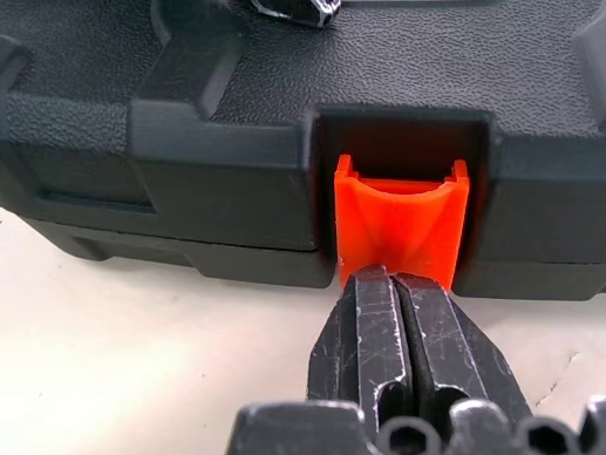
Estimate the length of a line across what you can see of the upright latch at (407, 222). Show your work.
Physical size: about 2.7 cm
Endpoints: (335, 219), (463, 225)
Apparent size = sqrt((463 - 335)^2 + (225 - 219)^2) = 128 px
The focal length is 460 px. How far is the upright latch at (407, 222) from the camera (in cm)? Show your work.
Distance = focal length * physical size / apparent size = 460 * 2.7 / 128 = 9.7 cm
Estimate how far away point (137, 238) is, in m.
0.119
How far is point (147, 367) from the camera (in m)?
0.134
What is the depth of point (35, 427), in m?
0.126
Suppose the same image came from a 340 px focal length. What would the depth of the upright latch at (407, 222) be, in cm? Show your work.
Distance = focal length * physical size / apparent size = 340 * 2.7 / 128 = 7.2 cm
